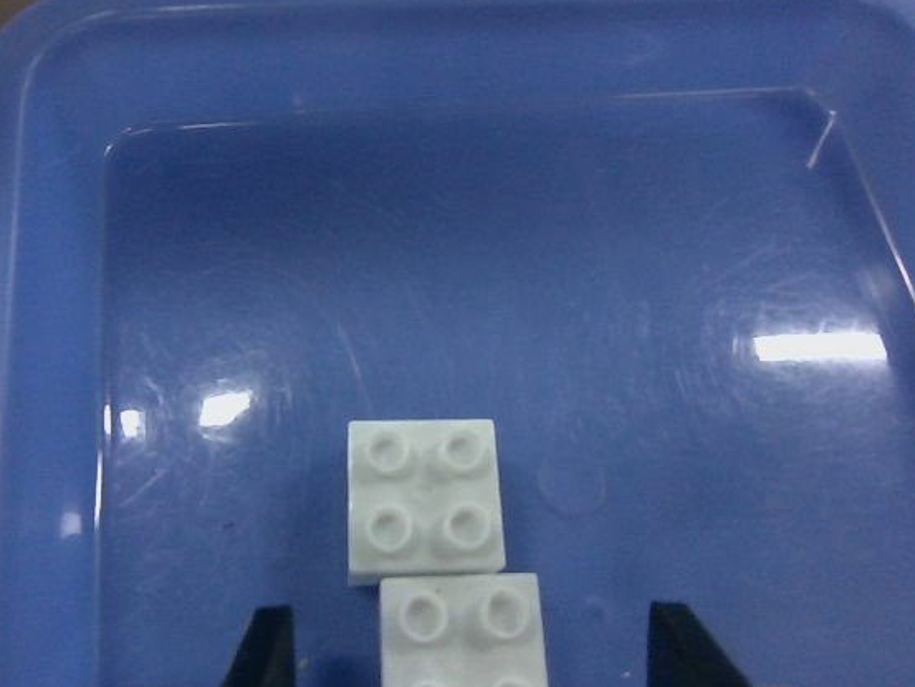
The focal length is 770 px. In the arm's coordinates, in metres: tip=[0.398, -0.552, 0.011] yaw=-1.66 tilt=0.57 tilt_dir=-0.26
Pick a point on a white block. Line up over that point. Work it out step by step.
White block: at (465, 676)
Going straight down, the gripper lands at: (468, 638)
Gap right in the image ≈ -0.002 m
Gap up in the image ≈ -0.007 m
Image right, in the arm's axes = (cos(yaw), sin(yaw)) = (cos(-1.66), sin(-1.66)) = (-0.089, -0.996)
Image up, in the arm's axes = (-sin(yaw), cos(yaw)) = (0.996, -0.089)
Move = gap right × image right + gap up × image up = -0.002 × (-0.089, -0.996) + (-0.007) × (0.996, -0.089) = (-0.007, 0.003) m
New position = tip + move = (0.398, -0.552) + (-0.007, 0.003) = (0.391, -0.549) m
Length of the move = √((-0.007)² + 0.003²) = 0.008 m
Lined up before moving (within 0.02 m)? 0.008 < 0.02, so yes
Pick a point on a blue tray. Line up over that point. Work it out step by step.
Blue tray: at (609, 211)
Going straight down, the gripper lands at: (468, 638)
Gap right in the image ≈ 0.047 m
Gap up in the image ≈ 0.115 m
Image right, in the arm's axes = (cos(yaw), sin(yaw)) = (cos(-1.66), sin(-1.66)) = (-0.089, -0.996)
Image up, in the arm's axes = (-sin(yaw), cos(yaw)) = (0.996, -0.089)
Move = gap right × image right + gap up × image up = 0.047 × (-0.089, -0.996) + 0.115 × (0.996, -0.089) = (0.110, -0.057) m
New position = tip + move = (0.398, -0.552) + (0.110, -0.057) = (0.508, -0.609) m
Length of the move = √(0.110² + (-0.057)²) = 0.124 m
Lined up before moving (within 0.02 m)? 0.124 ≥ 0.02, so no
